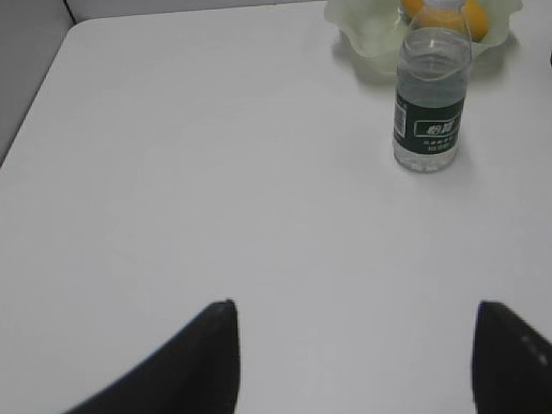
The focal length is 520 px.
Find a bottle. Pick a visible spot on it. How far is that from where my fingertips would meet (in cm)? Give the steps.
Where the fingertips would meet: pixel (354, 354), depth ≈ 12.0 cm
Bottle: pixel (433, 67), depth ≈ 39.9 cm
Ahead = object depth - fingertip depth = 39.9 - 12.0 = 27.9 cm
Right of the fingertips ≈ 6.6 cm
Down from the fingertips ≈ -13.4 cm
Distance = √(ahead² + right² + down²) = √(27.9² + 6.6² + (-13.4)²) = 31.6 cm
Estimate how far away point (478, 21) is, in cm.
57.4
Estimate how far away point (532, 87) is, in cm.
55.4
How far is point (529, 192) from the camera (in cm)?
46.0
